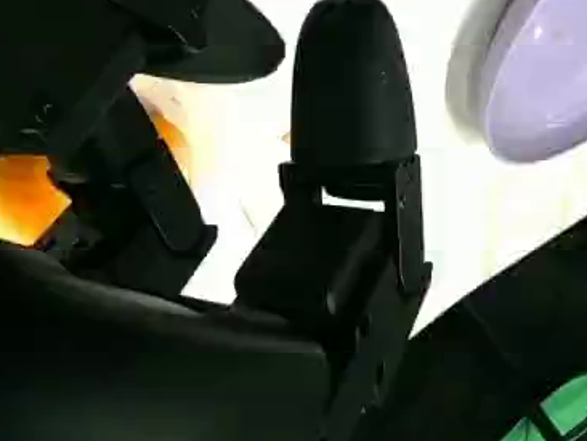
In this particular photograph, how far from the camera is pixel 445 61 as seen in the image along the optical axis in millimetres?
315

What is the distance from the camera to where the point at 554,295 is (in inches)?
37.53

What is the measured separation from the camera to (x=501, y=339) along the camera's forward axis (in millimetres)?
922

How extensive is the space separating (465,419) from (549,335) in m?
0.183

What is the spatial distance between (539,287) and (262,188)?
77.4 cm

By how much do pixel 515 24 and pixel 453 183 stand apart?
146 mm

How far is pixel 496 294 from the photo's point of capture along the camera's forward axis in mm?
971

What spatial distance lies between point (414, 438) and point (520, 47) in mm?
668

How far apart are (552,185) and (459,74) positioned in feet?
0.736

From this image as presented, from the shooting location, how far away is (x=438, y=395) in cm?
89.1

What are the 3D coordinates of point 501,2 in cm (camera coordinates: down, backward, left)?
(-10.8, -30.1, -10.3)

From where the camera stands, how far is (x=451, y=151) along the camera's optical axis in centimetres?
38.4

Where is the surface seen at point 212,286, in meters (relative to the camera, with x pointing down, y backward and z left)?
(0.038, -0.366, 0.046)

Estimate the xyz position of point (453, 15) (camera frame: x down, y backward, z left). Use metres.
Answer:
(-0.098, -0.291, -0.076)

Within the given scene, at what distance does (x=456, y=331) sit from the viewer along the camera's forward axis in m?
0.941

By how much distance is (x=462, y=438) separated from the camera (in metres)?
0.853

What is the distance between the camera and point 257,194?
0.323 m
